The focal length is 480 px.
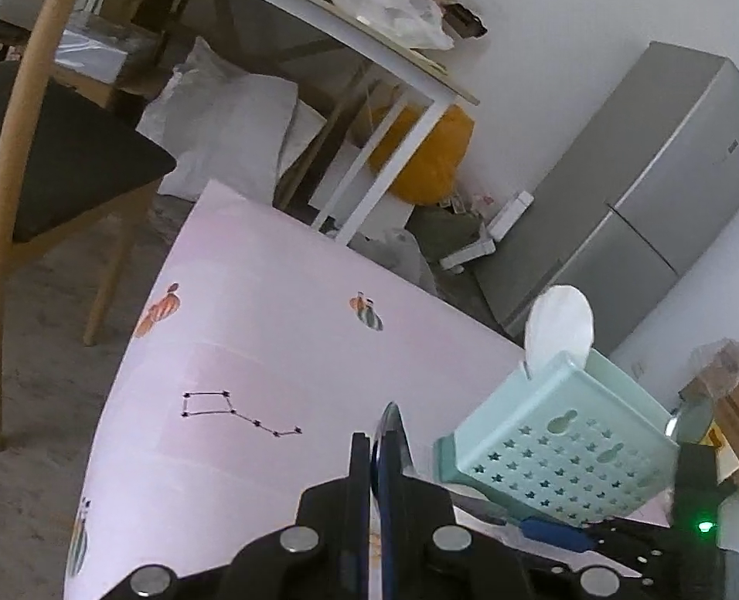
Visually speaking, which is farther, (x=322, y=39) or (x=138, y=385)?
(x=322, y=39)

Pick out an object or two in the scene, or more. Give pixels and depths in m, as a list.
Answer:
- cluttered white table (374, 33): 0.792 m
- pink tablecloth (235, 373): 0.308 m
- grey fridge (645, 203): 1.684 m
- wooden chair (3, 133): 0.281 m
- mint green perforated utensil basket (560, 450): 0.316 m
- white spoon (560, 323): 0.299 m

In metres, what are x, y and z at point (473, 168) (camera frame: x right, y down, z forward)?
(0.495, -0.635, 2.191)

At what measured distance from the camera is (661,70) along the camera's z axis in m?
1.687

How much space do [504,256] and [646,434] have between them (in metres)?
2.011

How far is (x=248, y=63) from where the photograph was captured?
165.6cm

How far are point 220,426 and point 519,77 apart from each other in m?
2.174

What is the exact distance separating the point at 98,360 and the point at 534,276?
173.1 centimetres

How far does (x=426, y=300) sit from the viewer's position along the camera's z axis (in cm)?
59.3

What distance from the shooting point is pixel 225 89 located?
128.2 cm

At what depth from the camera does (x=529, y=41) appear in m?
1.869

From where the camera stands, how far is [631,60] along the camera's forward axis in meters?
1.883

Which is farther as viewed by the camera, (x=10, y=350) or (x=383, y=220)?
(x=383, y=220)

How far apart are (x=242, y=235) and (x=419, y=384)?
0.727 feet

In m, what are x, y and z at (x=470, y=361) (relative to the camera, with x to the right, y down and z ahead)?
(0.116, 0.070, 0.535)

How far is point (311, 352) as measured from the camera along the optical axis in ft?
1.238

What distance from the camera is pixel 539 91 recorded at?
1.996m

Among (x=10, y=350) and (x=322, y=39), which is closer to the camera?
(x=10, y=350)
